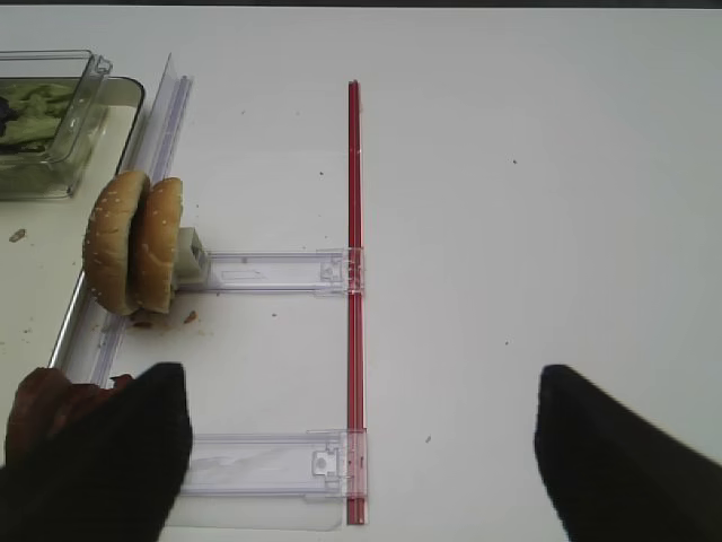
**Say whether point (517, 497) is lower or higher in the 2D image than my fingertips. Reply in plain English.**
Point (517, 497) is lower in the 2D image.

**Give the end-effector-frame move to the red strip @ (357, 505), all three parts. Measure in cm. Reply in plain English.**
Shift 0.3 centimetres left, 17.3 centimetres down and 14.0 centimetres forward.

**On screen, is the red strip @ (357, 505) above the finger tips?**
No.

